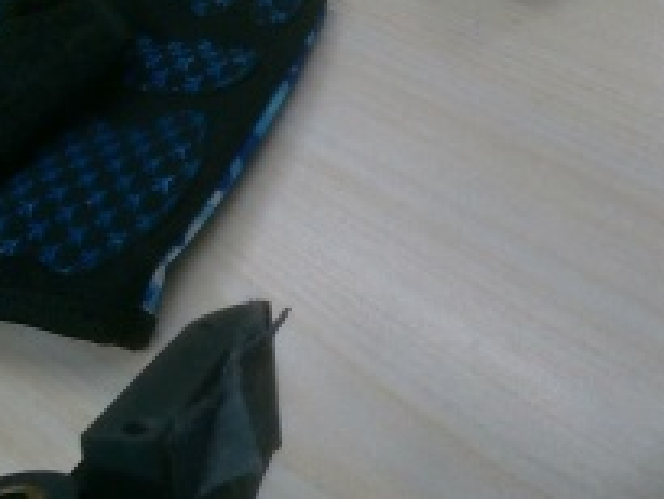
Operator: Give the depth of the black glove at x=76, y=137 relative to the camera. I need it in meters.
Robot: approx. 0.171 m
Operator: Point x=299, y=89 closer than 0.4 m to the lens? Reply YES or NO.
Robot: YES
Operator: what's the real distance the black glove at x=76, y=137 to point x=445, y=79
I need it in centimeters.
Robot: approx. 8.6 cm
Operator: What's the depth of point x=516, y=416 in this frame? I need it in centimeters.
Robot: approx. 12.5 cm
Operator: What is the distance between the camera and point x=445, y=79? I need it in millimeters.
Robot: approx. 170 mm
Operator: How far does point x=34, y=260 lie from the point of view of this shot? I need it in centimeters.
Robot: approx. 15.3 cm
